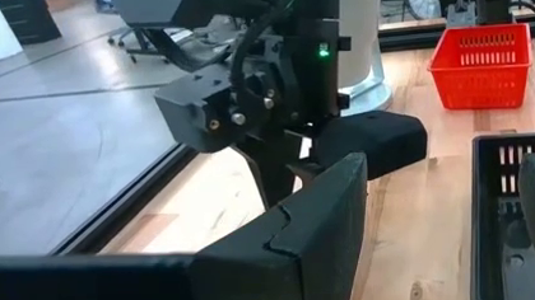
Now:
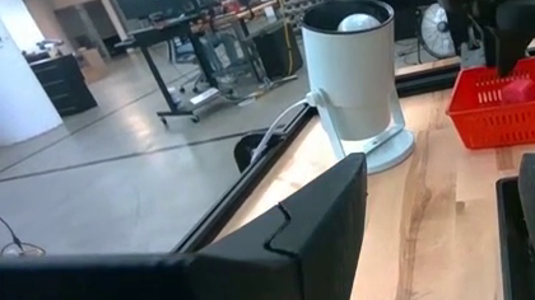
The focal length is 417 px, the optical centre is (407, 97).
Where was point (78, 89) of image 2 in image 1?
[40, 17]
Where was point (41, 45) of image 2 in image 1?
out of view
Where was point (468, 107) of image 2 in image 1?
[450, 65]
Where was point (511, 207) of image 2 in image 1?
[485, 165]
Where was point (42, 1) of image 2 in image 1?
out of view
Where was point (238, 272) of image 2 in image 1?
on the gripper
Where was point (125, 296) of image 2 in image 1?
on the gripper
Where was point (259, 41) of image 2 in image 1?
out of view
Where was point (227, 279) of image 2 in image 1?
on the gripper
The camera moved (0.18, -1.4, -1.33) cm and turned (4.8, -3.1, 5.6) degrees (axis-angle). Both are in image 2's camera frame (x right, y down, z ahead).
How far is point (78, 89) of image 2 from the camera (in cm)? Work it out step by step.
Same point in image 1: (40, 17)
Lens distortion: small
With the camera's turn undone = (40, 17) rotated by (-4.8, 3.1, -5.6) degrees = (77, 88)
Disparity in x = 77 - 78 = -1 px, too small to triangulate
Estimated depth ≈ 447.6 cm
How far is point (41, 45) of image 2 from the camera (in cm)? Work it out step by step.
Same point in image 1: out of view, so can't triangulate
Estimated depth ≈ 429.3 cm
